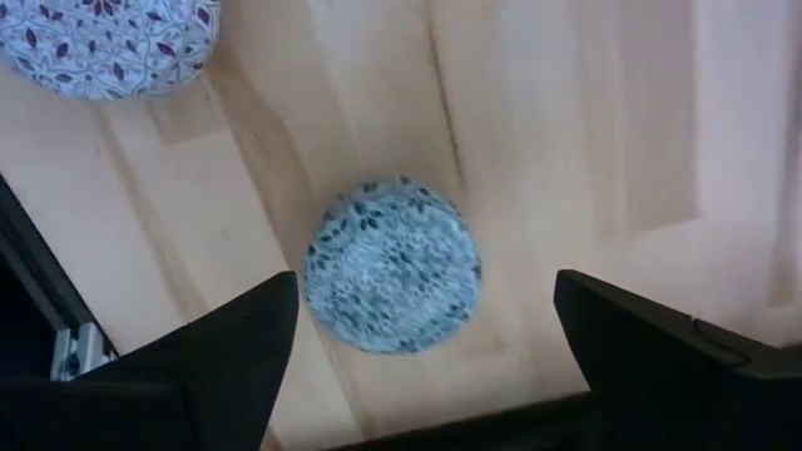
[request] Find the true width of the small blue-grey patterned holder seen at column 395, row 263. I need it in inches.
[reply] About 2.4 in.
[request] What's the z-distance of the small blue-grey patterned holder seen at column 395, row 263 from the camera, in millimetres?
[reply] About 138 mm.
